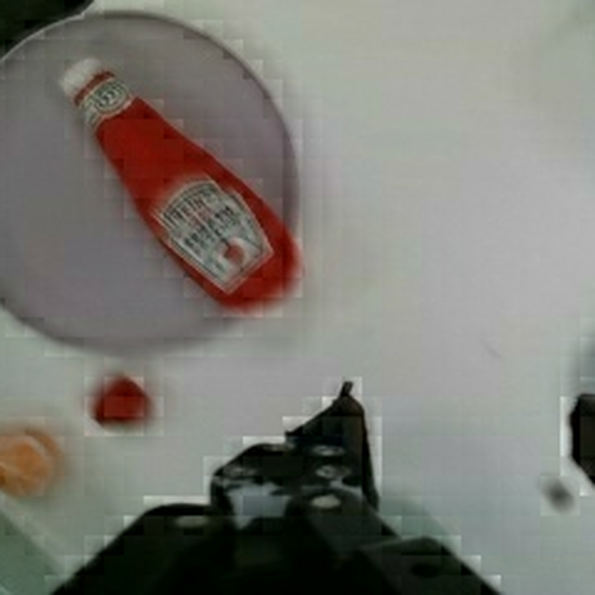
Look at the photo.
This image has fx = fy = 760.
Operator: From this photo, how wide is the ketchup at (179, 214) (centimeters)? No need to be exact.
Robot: ~6 cm
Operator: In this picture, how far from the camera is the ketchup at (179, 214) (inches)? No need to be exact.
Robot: ~21 in
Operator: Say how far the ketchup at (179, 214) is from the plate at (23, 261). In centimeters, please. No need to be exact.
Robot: ~12 cm
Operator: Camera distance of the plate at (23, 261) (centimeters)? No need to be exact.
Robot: ~55 cm
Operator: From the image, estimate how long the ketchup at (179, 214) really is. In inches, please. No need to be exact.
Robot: ~8 in
